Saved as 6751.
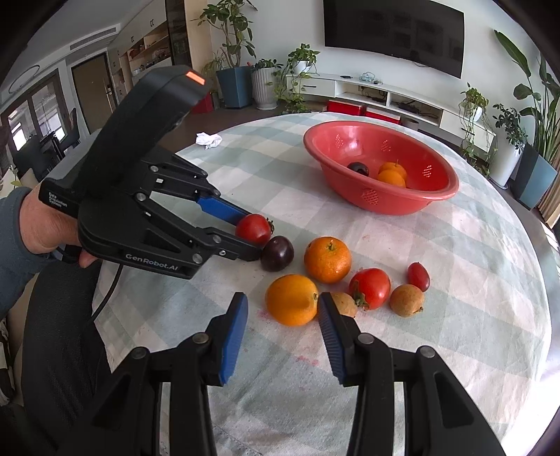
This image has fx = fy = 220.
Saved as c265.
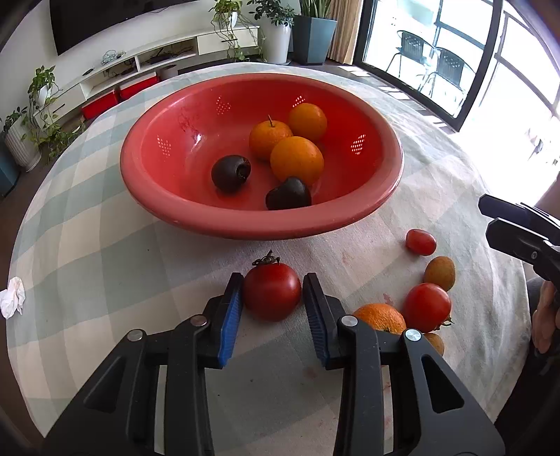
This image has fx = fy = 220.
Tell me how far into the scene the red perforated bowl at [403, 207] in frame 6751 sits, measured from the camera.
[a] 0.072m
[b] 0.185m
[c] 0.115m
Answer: [b] 0.185m
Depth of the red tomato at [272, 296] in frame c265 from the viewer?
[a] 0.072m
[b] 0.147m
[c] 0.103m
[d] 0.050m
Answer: [c] 0.103m
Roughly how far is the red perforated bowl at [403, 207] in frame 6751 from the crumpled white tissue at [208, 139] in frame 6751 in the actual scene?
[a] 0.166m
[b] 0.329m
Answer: [b] 0.329m
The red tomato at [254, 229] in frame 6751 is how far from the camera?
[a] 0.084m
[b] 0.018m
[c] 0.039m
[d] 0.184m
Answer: [d] 0.184m
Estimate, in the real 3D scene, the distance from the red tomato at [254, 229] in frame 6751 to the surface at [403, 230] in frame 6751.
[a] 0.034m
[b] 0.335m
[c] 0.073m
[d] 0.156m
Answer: [d] 0.156m
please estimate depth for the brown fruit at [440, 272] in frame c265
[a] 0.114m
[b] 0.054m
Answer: [a] 0.114m
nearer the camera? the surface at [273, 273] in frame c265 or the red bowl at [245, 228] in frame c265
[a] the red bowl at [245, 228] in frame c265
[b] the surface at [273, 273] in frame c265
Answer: [a] the red bowl at [245, 228] in frame c265
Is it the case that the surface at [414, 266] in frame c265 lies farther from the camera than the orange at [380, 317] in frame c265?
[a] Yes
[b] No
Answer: [a] Yes
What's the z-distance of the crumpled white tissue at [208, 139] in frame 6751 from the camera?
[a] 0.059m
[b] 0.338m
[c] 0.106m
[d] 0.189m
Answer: [b] 0.338m
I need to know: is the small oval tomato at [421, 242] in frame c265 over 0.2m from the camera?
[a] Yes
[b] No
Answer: [b] No
